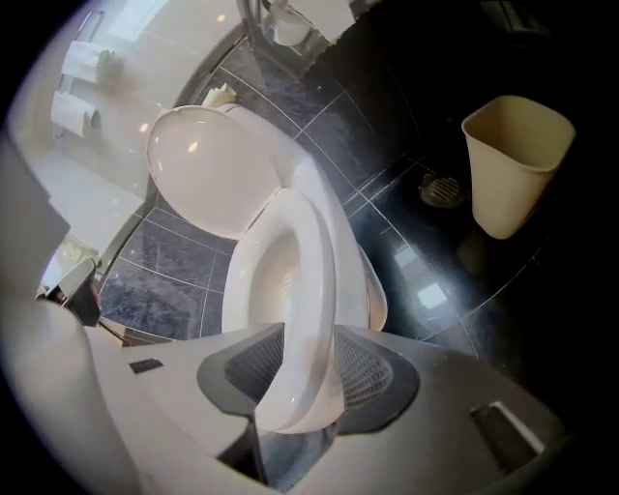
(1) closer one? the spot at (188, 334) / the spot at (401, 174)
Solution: the spot at (188, 334)
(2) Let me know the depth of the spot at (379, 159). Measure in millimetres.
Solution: 607 millimeters
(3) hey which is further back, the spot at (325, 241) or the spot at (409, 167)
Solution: the spot at (409, 167)
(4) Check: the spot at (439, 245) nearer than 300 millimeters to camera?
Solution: no
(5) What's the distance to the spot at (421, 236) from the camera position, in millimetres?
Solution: 443 millimeters
